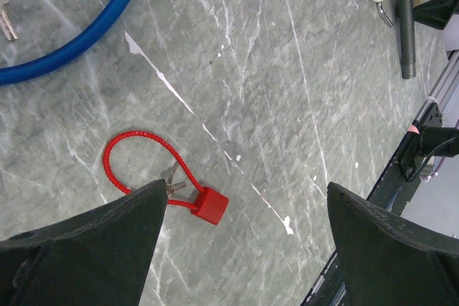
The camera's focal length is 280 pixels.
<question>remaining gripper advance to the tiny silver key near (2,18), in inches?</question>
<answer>5.0 inches.</answer>
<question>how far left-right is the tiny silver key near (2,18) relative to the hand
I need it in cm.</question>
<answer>18.8 centimeters left.</answer>
